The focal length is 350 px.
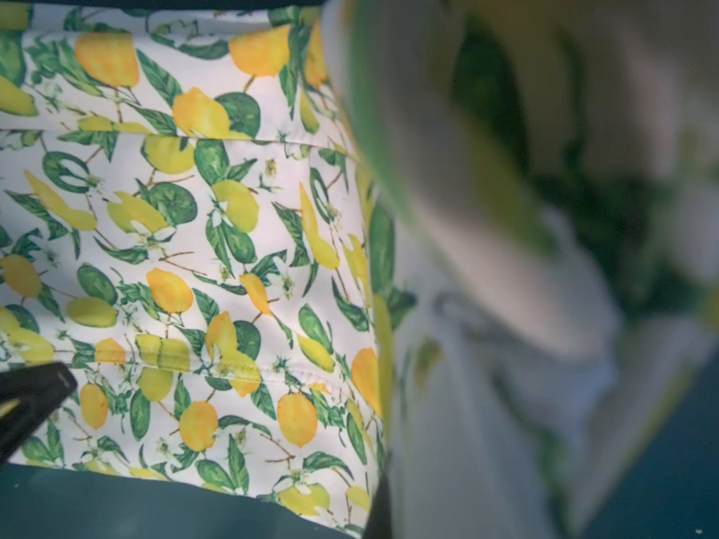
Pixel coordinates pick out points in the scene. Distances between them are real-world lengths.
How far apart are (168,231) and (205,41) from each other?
3.40 inches

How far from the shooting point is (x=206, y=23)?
138 millimetres

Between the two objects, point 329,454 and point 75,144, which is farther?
point 329,454

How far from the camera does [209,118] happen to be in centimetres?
15.4

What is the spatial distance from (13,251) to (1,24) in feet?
0.34

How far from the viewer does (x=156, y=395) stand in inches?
9.26

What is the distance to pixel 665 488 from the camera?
21.2 centimetres

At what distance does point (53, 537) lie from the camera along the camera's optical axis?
348 millimetres

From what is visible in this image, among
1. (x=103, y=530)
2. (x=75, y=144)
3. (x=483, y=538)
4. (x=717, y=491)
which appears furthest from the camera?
(x=103, y=530)

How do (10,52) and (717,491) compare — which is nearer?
(10,52)

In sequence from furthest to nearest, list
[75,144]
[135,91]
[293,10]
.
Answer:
[75,144], [135,91], [293,10]

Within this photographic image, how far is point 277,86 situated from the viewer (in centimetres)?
14.1

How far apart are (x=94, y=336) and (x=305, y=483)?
14.7 cm

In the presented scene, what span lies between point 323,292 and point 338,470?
0.11m

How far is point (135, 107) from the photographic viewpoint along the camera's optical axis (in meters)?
0.16

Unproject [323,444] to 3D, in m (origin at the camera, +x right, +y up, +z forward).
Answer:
(-0.019, -0.097, 0.221)

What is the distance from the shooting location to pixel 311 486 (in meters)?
0.23

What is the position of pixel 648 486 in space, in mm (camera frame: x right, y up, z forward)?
(191, -135, 213)

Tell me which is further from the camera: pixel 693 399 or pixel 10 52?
pixel 693 399

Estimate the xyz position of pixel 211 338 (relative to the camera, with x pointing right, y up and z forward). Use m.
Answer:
(-0.080, -0.035, 0.212)

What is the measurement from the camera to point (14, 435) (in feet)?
0.56

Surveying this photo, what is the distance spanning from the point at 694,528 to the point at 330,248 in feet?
1.02

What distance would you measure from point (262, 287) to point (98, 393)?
0.13 metres
